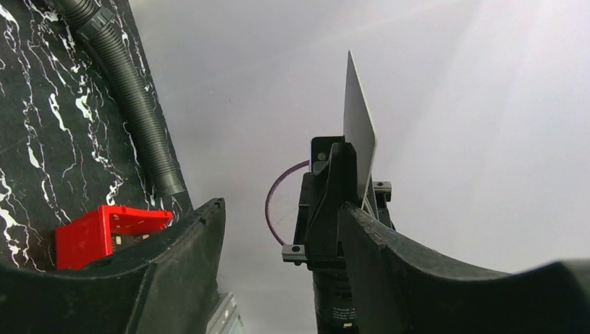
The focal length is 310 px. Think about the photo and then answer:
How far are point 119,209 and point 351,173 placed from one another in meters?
0.315

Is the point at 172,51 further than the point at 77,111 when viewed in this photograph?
Yes

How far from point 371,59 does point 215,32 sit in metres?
0.349

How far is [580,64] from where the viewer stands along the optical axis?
59.2 cm

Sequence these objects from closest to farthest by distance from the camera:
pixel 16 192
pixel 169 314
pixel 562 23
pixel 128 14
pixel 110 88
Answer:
pixel 169 314 < pixel 16 192 < pixel 110 88 < pixel 562 23 < pixel 128 14

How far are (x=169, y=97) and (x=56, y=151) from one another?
1.174 feet

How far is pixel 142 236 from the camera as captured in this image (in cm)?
49.3

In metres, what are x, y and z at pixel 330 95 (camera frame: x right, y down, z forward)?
(0.076, -0.154, 0.676)

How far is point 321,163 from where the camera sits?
28.9 centimetres

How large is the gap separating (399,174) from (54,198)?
594 millimetres

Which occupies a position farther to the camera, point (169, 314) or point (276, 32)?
point (276, 32)

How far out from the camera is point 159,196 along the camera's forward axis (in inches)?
22.53

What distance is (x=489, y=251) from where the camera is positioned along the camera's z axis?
66.2cm

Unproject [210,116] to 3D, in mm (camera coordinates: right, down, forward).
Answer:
(-195, -117, 718)

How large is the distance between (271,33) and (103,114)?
0.378m

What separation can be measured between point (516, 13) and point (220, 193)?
27.72 inches

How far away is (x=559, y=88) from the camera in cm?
60.1

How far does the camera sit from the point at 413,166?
2.163 ft

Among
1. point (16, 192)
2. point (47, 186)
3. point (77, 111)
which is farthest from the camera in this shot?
point (77, 111)

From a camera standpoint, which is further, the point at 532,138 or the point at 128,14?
the point at 128,14

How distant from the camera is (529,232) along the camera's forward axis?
0.646 metres

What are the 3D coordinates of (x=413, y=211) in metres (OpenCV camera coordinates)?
(0.251, 0.094, 0.670)

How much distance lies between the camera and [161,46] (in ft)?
2.349
